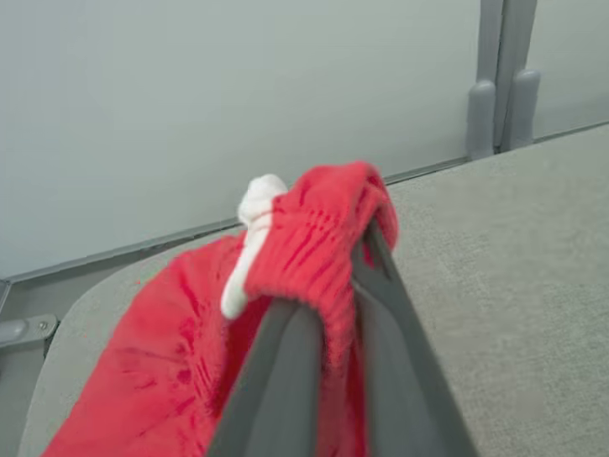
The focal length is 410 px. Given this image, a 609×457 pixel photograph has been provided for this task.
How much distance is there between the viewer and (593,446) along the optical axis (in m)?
0.220

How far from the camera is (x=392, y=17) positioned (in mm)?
495

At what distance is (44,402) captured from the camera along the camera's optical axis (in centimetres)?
34.2

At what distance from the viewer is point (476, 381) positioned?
0.255 meters

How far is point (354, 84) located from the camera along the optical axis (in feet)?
1.868

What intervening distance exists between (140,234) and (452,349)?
665 millimetres

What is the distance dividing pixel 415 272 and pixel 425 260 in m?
0.014

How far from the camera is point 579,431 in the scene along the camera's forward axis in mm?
226

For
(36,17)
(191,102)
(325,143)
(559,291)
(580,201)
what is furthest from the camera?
(325,143)

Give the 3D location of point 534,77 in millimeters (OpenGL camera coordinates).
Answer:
(346, 226, -578)

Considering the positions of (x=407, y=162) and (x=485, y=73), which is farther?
(x=407, y=162)

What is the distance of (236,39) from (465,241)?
37.7cm

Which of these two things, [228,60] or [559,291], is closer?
[559,291]

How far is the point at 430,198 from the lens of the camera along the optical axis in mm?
357

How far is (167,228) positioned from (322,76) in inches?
16.63

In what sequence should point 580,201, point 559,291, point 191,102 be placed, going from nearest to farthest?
1. point 559,291
2. point 580,201
3. point 191,102

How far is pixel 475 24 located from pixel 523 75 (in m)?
0.130

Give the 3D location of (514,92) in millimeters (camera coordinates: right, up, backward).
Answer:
(325, 210, -600)

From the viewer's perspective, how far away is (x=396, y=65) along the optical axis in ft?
1.806

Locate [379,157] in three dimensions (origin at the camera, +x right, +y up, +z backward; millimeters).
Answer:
(128, 121, -684)

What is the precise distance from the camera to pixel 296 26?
1.623 feet

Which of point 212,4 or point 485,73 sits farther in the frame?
point 485,73
